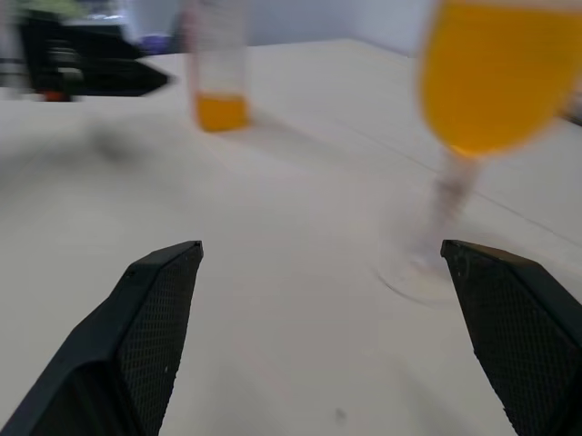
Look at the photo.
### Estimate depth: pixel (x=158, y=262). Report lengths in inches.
3.1

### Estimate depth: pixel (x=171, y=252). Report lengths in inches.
3.5

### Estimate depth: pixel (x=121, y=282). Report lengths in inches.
2.8

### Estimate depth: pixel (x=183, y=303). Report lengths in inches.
3.4

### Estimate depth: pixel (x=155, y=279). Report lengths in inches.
2.9

